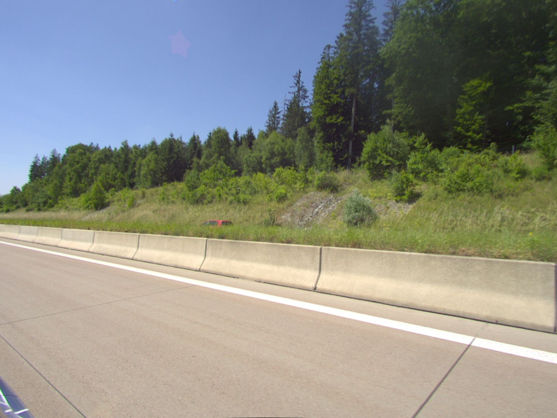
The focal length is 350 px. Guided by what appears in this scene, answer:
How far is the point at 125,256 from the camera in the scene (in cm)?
1132

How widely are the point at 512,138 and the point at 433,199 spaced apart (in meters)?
21.3

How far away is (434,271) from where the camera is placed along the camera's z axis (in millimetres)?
5300

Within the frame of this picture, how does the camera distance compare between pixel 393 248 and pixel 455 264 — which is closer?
pixel 455 264

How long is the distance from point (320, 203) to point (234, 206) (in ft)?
44.6

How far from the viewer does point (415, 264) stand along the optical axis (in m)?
5.50

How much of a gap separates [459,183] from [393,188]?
695 centimetres

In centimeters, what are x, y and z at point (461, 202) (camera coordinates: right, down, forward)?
(1565, -52, 3017)

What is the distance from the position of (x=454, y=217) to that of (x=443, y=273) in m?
25.4

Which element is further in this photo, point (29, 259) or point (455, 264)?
point (29, 259)

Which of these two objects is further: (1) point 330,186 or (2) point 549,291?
(1) point 330,186

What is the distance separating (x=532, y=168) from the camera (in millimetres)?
31276

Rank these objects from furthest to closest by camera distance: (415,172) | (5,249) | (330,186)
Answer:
(330,186), (415,172), (5,249)

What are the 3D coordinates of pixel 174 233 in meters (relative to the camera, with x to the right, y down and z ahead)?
(-3.07, 0.71, 10.22)

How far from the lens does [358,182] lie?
45.0 meters

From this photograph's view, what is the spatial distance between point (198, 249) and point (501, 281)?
6.64m

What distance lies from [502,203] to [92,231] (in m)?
29.4

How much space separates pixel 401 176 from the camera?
34611 millimetres

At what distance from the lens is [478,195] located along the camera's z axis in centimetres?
3102

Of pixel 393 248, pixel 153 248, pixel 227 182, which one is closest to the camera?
pixel 393 248

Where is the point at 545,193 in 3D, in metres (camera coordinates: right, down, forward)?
(20.91, -1.17, 27.83)

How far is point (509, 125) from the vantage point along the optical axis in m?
45.2

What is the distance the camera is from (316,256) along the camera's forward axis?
21.9 feet
